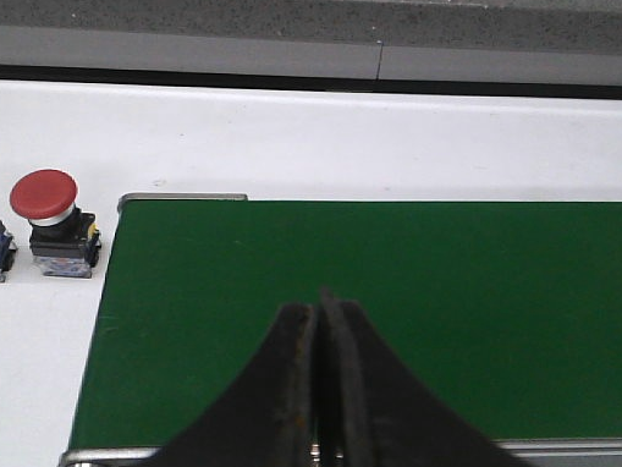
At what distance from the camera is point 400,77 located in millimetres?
543

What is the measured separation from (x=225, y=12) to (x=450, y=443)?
46.0 centimetres

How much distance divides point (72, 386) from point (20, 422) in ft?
0.106

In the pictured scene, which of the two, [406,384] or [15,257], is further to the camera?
[15,257]

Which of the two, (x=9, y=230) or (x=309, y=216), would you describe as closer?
(x=309, y=216)

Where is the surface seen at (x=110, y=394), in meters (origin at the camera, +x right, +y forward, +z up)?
(-0.097, 0.298, -0.078)

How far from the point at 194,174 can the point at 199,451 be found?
422mm

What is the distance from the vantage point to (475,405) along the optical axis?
30.3 cm

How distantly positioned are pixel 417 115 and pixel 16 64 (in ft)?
1.181

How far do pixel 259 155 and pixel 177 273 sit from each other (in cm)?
17.6

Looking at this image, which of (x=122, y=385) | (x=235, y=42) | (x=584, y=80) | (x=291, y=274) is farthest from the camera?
(x=584, y=80)

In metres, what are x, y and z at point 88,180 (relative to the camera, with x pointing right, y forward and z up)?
(-0.172, 0.466, 0.041)

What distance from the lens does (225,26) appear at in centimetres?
48.8

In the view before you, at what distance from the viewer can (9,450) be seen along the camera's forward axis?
13.55 inches

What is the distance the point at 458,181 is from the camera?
1.590ft

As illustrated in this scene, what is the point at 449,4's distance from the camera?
0.469 metres

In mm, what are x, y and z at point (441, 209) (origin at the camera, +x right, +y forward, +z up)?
(82, 376, 15)

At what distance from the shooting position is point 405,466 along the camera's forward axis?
6.6cm

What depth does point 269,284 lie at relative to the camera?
34.0 centimetres

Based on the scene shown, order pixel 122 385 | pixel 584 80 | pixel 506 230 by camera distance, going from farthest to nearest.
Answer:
pixel 584 80, pixel 506 230, pixel 122 385

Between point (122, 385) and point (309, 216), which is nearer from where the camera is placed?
point (122, 385)

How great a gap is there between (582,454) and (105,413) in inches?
9.12

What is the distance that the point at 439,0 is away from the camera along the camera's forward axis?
0.470m
